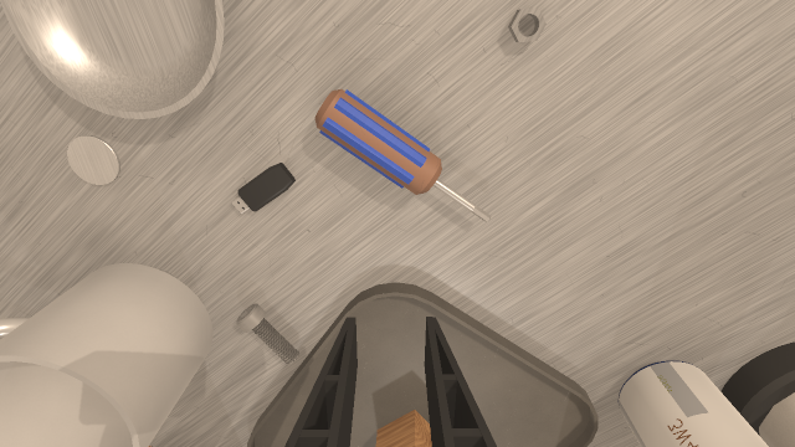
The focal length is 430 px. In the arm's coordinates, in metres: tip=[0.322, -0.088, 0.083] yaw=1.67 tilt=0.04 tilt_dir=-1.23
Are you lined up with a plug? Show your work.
Plug: at (263, 188)
Where the gripper would land: (399, 213)
Offset right in the image: about -0.068 m
Offset up in the image: about 0.014 m
Image right, in the arm's axes = (cos(yaw), sin(yaw)) = (cos(1.67), sin(1.67)) = (-0.099, 0.995)
Image up, in the arm's axes = (-sin(yaw), cos(yaw)) = (-0.995, -0.099)
Move = offset right * image right + offset up * image up = -0.068 * (-0.099, 0.995) + 0.014 * (-0.995, -0.099) = (-0.007, -0.069) m
New position = tip + move = (0.322, -0.088) + (-0.007, -0.069) = (0.315, -0.157) m
Distance to move = sqrt((-0.007)^2 + (-0.069)^2) = 0.069 m
Lined up (within 0.02 m)? 0.069 >= 0.02, so no
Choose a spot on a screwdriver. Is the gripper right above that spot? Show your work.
Screwdriver: at (384, 147)
Where the gripper would land: (399, 213)
Offset right in the image: about -0.007 m
Offset up in the image: about 0.040 m
Image right, in the arm's axes = (cos(yaw), sin(yaw)) = (cos(1.67), sin(1.67)) = (-0.099, 0.995)
Image up, in the arm's axes = (-sin(yaw), cos(yaw)) = (-0.995, -0.099)
Move = offset right * image right + offset up * image up = -0.007 * (-0.099, 0.995) + 0.040 * (-0.995, -0.099) = (-0.039, -0.011) m
New position = tip + move = (0.322, -0.088) + (-0.039, -0.011) = (0.283, -0.099) m
Distance to move = sqrt((-0.039)^2 + (-0.011)^2) = 0.041 m
Lined up (within 0.02 m)? 0.041 >= 0.02, so no
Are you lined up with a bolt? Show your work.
Bolt: at (267, 333)
Where the gripper would land: (399, 213)
Offset right in the image: about -0.074 m
Offset up in the image: about -0.072 m
Image right, in the arm's axes = (cos(yaw), sin(yaw)) = (cos(1.67), sin(1.67)) = (-0.099, 0.995)
Image up, in the arm's axes = (-sin(yaw), cos(yaw)) = (-0.995, -0.099)
Move = offset right * image right + offset up * image up = -0.074 * (-0.099, 0.995) + (-0.072) * (-0.995, -0.099) = (0.079, -0.067) m
New position = tip + move = (0.322, -0.088) + (0.079, -0.067) = (0.401, -0.155) m
Distance to move = sqrt(0.079^2 + (-0.067)^2) = 0.104 m
Lined up (within 0.02 m)? 0.104 >= 0.02, so no
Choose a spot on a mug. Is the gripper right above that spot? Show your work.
Mug: at (108, 348)
Where the gripper would land: (399, 213)
Offset right in the image: about -0.127 m
Offset up in the image: about -0.044 m
Image right, in the arm's axes = (cos(yaw), sin(yaw)) = (cos(1.67), sin(1.67)) = (-0.099, 0.995)
Image up, in the arm's axes = (-sin(yaw), cos(yaw)) = (-0.995, -0.099)
Move = offset right * image right + offset up * image up = -0.127 * (-0.099, 0.995) + (-0.044) * (-0.995, -0.099) = (0.056, -0.122) m
New position = tip + move = (0.322, -0.088) + (0.056, -0.122) = (0.378, -0.210) m
Distance to move = sqrt(0.056^2 + (-0.122)^2) = 0.134 m
Lined up (within 0.02 m)? 0.134 >= 0.02, so no
